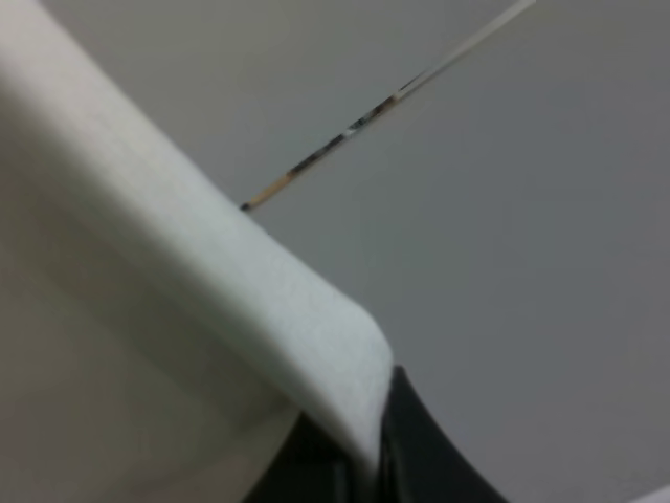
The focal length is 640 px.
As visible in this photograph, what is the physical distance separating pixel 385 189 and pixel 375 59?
0.09 m

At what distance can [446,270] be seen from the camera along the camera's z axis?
1.447 ft

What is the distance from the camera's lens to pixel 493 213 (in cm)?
43.5

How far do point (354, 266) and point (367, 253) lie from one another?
0.01 m

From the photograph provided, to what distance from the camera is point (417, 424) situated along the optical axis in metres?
0.10

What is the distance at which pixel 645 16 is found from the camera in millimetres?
418

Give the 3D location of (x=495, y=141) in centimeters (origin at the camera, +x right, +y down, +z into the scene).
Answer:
(10.8, -7.5, 43.6)

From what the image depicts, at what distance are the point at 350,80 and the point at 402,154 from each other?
0.214ft

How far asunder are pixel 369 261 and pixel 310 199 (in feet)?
0.20

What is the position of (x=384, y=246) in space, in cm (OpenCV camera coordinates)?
(3.3, -0.4, 45.0)

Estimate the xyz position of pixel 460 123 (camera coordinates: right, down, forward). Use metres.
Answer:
(0.085, -0.089, 0.441)

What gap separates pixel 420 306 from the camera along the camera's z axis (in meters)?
0.44

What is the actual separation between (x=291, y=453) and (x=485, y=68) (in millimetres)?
392

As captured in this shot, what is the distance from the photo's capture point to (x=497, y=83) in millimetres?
436

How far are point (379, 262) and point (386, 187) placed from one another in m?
0.05

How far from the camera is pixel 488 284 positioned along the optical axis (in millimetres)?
434

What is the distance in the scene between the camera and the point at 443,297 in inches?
17.36

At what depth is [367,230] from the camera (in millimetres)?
453
